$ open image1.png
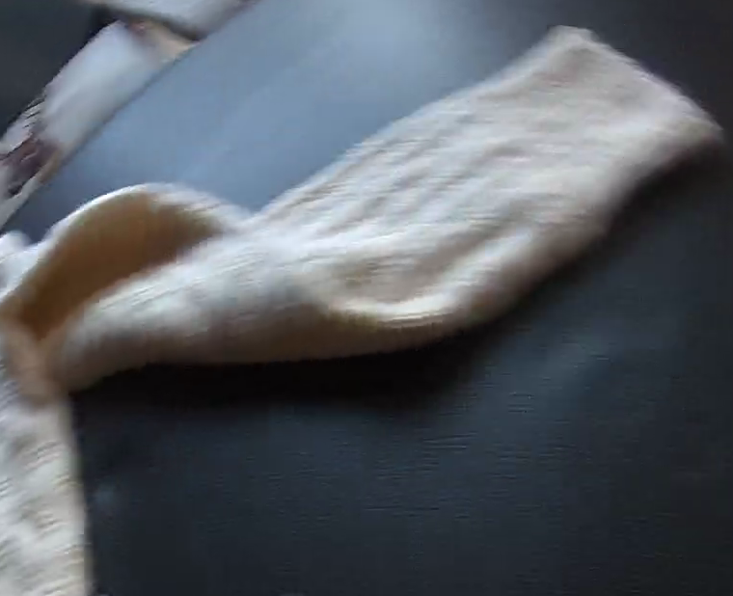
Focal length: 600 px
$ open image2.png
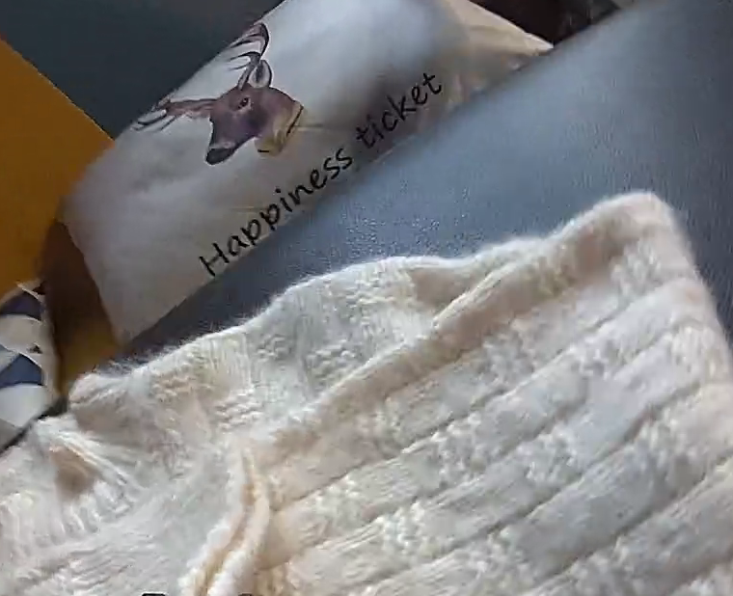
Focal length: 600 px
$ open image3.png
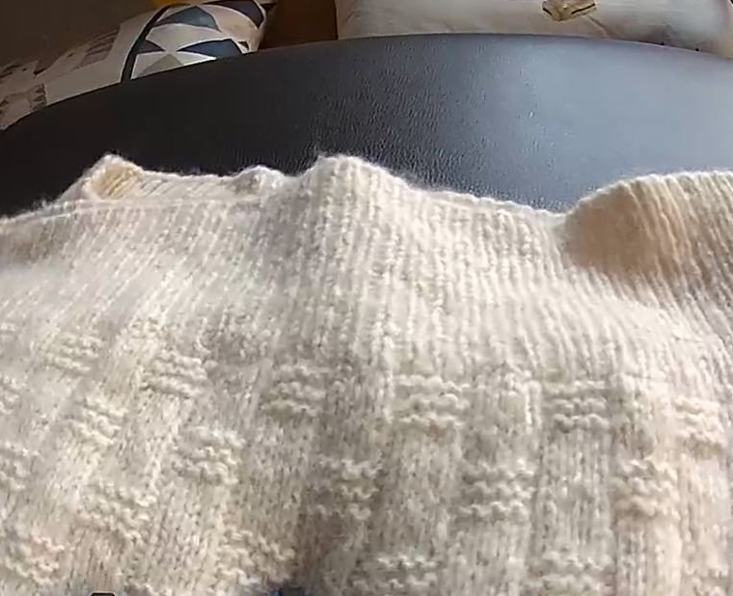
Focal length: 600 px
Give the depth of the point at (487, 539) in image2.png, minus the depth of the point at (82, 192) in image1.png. -10.6 inches
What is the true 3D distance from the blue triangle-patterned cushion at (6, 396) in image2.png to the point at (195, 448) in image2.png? roughly 19.0 inches
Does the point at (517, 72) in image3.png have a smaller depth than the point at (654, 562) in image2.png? no
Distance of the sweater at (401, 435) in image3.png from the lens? roughly 4.9 inches
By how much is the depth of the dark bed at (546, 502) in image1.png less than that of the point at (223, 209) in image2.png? 14.9 inches
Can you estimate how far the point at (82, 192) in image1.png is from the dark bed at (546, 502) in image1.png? roughly 14.9 inches
